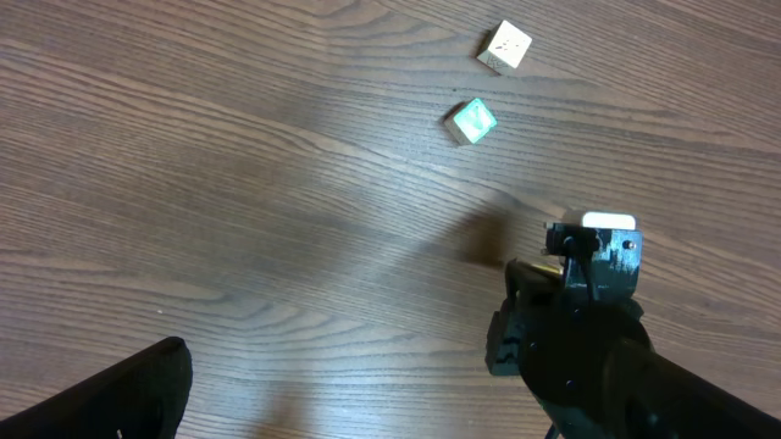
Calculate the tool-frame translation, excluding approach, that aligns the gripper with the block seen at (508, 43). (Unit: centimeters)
right 9.9 cm, then up 5.9 cm
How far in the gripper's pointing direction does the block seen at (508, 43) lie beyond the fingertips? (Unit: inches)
around 11.7 in
